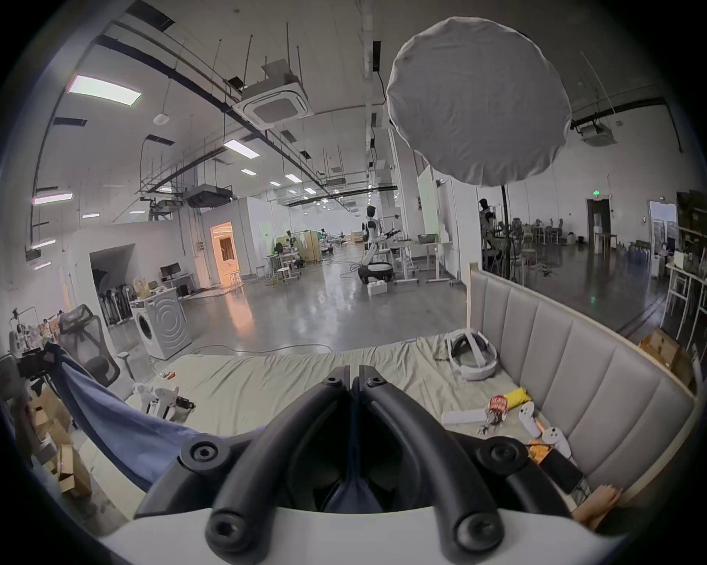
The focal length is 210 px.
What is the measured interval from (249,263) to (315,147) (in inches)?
193.86

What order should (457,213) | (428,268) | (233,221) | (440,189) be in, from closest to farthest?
(457,213) → (440,189) → (428,268) → (233,221)

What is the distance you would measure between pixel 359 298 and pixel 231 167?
6715 mm

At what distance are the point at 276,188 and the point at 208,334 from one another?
6218 mm

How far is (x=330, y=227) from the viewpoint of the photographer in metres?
7.19

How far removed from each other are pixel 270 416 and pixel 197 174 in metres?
8.02

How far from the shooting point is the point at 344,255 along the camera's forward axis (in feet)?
22.97

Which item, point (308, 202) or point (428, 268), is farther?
point (308, 202)

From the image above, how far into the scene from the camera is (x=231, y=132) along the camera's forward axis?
3502mm

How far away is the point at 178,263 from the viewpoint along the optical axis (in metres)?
5.73

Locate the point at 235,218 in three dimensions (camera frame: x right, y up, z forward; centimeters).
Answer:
(-418.9, 228.1, 643.7)

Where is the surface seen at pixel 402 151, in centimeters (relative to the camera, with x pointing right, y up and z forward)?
(139.7, 377.6, 516.1)

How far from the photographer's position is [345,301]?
3.48 m

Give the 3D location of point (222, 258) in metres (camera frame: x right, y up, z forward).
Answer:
(-4.875, 0.935, 6.799)

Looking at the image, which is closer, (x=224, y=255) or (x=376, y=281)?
(x=376, y=281)

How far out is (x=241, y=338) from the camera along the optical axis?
2574 millimetres

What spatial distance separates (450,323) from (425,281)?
5.847 ft

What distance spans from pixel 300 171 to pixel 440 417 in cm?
812.3

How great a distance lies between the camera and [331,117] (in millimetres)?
5283

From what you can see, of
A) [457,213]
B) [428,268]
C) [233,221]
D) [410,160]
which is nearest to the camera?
[457,213]

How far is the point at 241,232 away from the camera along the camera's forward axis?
21.448ft

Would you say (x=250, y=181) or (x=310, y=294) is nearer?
(x=310, y=294)

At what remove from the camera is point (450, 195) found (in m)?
3.06
